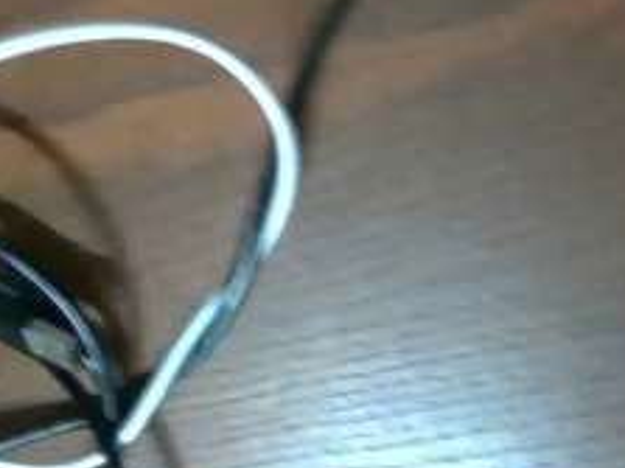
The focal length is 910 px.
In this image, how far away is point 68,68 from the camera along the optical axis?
219mm

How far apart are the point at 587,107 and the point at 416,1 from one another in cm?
4.1

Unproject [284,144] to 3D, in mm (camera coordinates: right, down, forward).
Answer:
(-7, -19, 206)

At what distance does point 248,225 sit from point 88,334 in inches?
1.94

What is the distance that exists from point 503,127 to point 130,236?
3.58 inches

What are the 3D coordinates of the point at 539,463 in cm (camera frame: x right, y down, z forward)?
(5.2, 5.4, 21.4)

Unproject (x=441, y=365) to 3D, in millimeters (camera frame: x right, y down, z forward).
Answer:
(29, 31, 215)

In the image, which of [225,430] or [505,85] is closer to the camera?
[505,85]

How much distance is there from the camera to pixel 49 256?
0.231 m

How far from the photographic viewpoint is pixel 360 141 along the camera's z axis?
0.682 feet

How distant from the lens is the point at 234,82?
211 millimetres

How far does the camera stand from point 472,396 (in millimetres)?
214

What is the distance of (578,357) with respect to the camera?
0.207 meters

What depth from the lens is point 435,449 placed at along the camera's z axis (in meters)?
0.219

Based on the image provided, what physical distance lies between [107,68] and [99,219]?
0.121 feet

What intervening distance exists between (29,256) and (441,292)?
0.344 feet

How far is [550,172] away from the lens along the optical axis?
0.201m

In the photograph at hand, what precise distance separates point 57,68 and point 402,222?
0.090m

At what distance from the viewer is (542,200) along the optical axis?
7.96 inches
